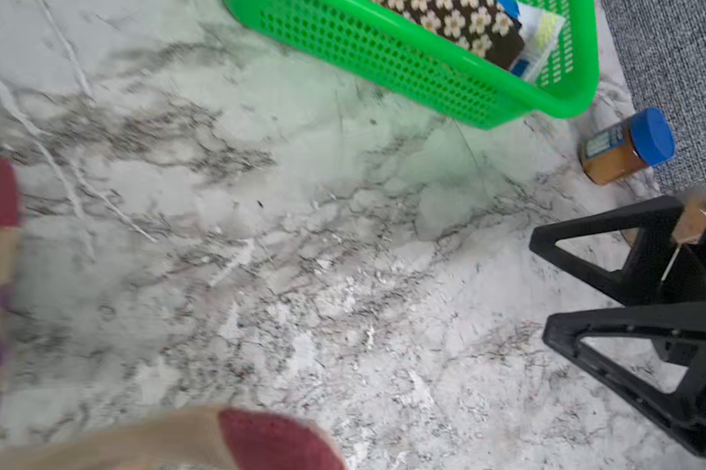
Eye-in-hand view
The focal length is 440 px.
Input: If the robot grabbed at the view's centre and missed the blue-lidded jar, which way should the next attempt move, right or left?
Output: right
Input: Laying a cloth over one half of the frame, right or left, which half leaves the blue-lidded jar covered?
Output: right
